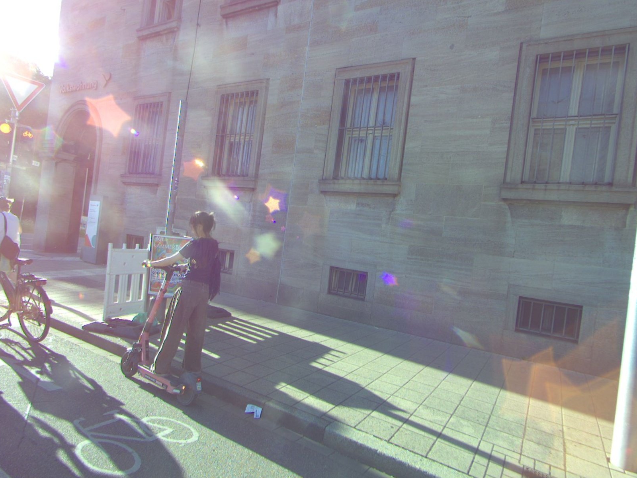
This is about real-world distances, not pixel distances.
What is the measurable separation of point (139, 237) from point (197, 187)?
2.79 metres

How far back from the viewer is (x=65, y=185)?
544 inches

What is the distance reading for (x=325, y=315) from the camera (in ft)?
25.3

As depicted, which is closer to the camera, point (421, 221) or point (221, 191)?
point (421, 221)

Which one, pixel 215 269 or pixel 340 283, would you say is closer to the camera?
pixel 215 269

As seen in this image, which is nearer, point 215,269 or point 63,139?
point 215,269

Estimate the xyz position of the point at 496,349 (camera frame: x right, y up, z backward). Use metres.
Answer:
(2.78, -1.66, -6.14)

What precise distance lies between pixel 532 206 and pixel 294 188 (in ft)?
14.6

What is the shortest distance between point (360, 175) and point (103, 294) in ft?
18.2

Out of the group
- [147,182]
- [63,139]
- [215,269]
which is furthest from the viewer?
[63,139]

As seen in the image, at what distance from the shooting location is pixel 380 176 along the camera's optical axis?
7708mm

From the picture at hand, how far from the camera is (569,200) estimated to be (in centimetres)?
578

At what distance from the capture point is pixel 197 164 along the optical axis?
989 cm

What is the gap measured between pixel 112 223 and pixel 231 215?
15.5 feet

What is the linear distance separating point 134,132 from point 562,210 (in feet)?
35.2

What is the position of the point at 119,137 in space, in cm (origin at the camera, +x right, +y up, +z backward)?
(-593, 290, -1168)

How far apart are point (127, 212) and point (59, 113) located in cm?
547

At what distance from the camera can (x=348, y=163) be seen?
8.13 metres

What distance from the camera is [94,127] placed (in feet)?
48.3

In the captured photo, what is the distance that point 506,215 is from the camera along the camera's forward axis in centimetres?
625

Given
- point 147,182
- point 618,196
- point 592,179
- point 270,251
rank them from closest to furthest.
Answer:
point 618,196 < point 592,179 < point 270,251 < point 147,182

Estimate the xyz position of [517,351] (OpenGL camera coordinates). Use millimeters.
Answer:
(3039, -1646, -6007)

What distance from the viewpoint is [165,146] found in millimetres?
10560
